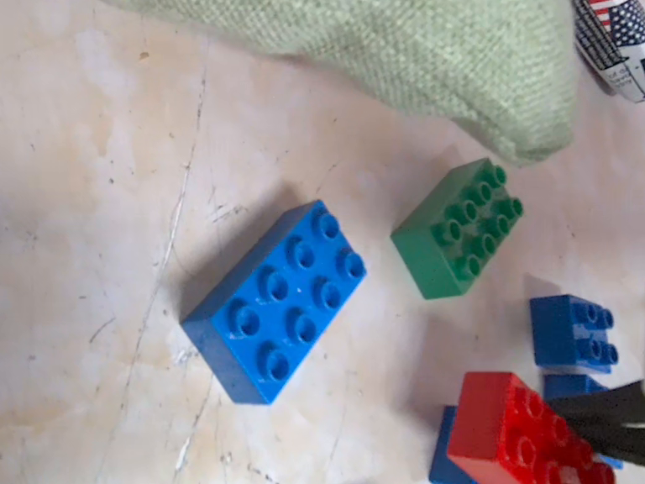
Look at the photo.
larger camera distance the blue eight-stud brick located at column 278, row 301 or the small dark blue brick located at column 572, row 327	The small dark blue brick
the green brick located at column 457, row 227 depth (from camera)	10.1 in
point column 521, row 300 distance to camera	12.6 in
